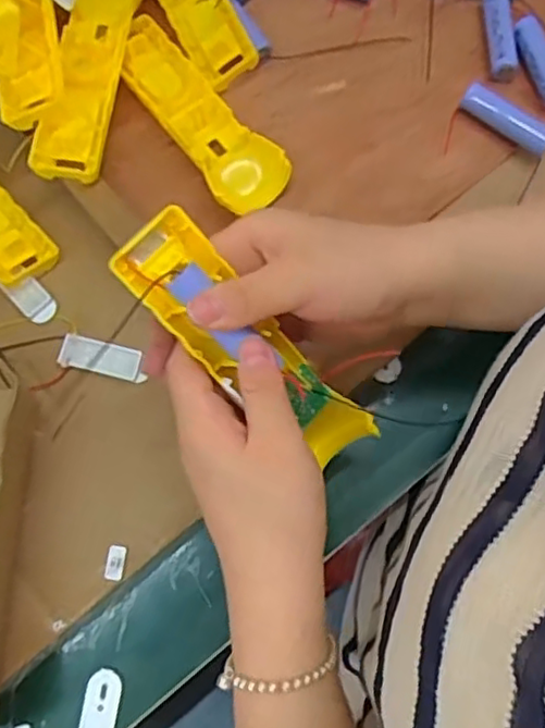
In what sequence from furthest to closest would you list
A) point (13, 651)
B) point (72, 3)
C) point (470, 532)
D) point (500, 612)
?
point (72, 3)
point (13, 651)
point (470, 532)
point (500, 612)

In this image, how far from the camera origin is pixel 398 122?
487 millimetres

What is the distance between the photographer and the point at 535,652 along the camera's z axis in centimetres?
20.4

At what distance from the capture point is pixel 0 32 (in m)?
0.42

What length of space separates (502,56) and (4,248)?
1.163 feet

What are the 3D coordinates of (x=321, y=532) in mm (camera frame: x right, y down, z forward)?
(22, 75, 308)

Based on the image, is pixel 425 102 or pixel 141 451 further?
pixel 425 102

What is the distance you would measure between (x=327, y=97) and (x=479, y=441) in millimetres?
304

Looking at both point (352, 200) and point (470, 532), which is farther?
point (352, 200)

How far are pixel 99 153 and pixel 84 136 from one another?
1.4 cm

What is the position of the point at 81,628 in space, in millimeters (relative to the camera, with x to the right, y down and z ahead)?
(-115, 160, 419)

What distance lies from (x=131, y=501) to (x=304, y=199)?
22.6 centimetres

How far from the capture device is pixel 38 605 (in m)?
0.42

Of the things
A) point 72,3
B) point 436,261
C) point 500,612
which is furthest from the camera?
point 72,3

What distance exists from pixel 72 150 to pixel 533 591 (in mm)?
375

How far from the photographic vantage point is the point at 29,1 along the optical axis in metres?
0.45

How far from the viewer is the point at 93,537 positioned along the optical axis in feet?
1.41

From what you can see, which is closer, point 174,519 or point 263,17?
point 174,519

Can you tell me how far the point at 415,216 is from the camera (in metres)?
0.47

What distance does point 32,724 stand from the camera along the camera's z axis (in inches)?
16.18

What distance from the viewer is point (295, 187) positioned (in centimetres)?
46.9

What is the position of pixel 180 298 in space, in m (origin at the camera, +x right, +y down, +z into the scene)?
(-0.042, -0.030, 0.325)

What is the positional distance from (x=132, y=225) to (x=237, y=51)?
0.466 ft
